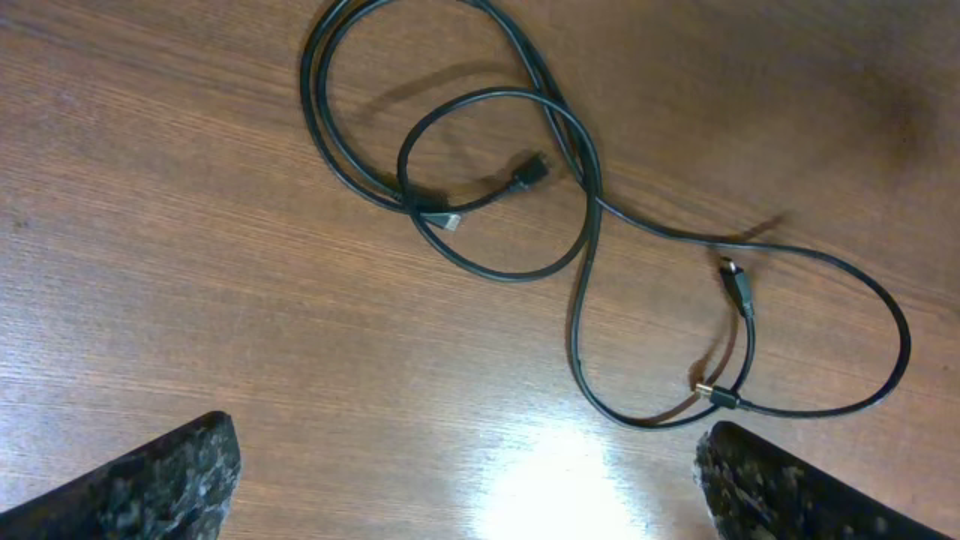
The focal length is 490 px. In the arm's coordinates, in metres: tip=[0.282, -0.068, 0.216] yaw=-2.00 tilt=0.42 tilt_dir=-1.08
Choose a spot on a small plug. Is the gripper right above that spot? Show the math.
Small plug: pixel (735, 278)
Spot straight below the gripper: (387, 278)
Offset right in the picture ≈ 0.265 m
Offset up in the picture ≈ -0.005 m
Picture right, in the arm's axes = (cos(yaw), sin(yaw)) = (cos(-2.00), sin(-2.00)) = (-0.416, -0.909)
Picture up, in the arm's axes = (-sin(yaw), cos(yaw)) = (0.909, -0.416)
Move = offset right × picture right + offset up × picture up = 0.265 × (-0.416, -0.909) + (-0.005) × (0.909, -0.416) = (-0.115, -0.239) m
Target = tip + move = (0.282, -0.068) + (-0.115, -0.239) = (0.167, -0.307) m
Distance to move = √((-0.115)² + (-0.239)²) = 0.265 m
Lined up (within 0.02 m)? 0.265 ≥ 0.02, so no
